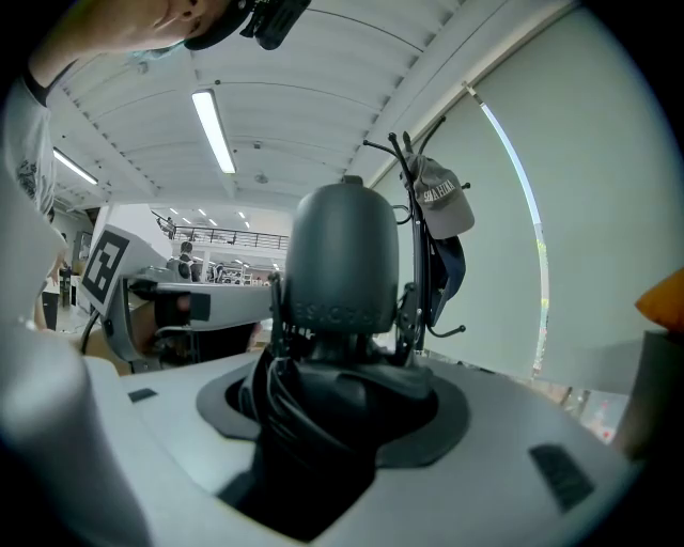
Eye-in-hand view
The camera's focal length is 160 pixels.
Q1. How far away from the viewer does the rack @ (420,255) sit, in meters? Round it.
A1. Around 0.41 m.

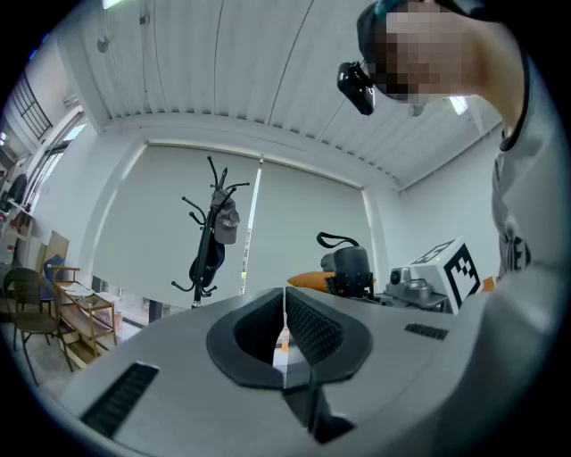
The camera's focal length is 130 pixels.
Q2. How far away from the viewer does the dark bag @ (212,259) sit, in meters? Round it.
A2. Around 0.65 m.

